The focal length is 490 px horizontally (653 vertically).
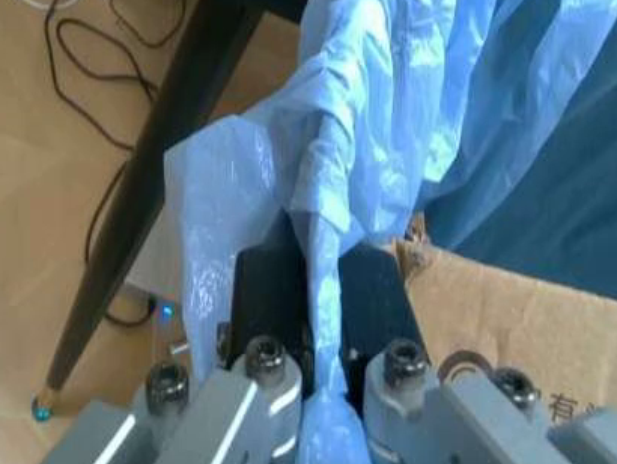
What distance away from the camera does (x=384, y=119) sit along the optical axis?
0.433ft

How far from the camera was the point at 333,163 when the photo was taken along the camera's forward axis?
111 mm

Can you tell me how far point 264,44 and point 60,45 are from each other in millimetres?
549

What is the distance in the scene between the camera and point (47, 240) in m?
0.86

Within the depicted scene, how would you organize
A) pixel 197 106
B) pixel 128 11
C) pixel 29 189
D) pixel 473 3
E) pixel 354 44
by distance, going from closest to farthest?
pixel 354 44 < pixel 473 3 < pixel 197 106 < pixel 29 189 < pixel 128 11

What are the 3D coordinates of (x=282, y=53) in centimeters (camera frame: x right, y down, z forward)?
(-7.7, -38.4, 139.7)

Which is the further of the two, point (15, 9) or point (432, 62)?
point (15, 9)

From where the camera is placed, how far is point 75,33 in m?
1.04

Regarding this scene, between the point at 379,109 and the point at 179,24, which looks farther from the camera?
the point at 179,24

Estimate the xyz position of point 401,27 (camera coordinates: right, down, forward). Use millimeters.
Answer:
(25, -42, 137)

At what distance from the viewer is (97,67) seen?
1.05m

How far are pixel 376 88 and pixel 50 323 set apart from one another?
843 mm

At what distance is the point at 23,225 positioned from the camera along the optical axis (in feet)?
2.77

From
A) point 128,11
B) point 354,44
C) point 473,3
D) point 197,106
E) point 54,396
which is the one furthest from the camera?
point 128,11

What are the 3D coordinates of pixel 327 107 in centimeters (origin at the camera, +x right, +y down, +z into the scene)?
(0.4, -2.2, 11.4)

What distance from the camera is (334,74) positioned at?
11.8 cm

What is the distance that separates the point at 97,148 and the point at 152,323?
303mm

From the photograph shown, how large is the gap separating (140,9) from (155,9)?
4.1cm

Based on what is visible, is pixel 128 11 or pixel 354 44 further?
pixel 128 11

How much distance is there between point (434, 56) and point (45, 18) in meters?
1.11

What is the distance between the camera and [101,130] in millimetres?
998

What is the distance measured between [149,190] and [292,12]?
0.23m

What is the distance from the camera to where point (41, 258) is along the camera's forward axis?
2.765ft
